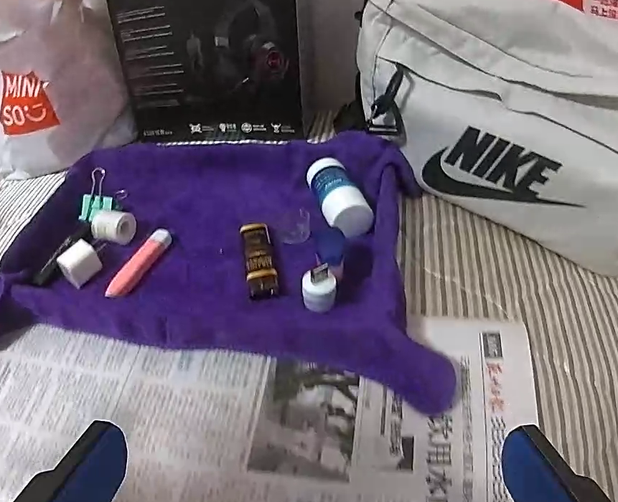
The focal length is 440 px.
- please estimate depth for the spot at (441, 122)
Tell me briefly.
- I'd say 13.5 inches.
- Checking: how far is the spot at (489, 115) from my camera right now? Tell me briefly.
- About 12.6 inches from the camera.
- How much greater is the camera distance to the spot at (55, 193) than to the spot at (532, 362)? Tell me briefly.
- Approximately 5.0 inches.
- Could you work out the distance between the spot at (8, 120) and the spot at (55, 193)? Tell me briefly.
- Approximately 5.4 inches.
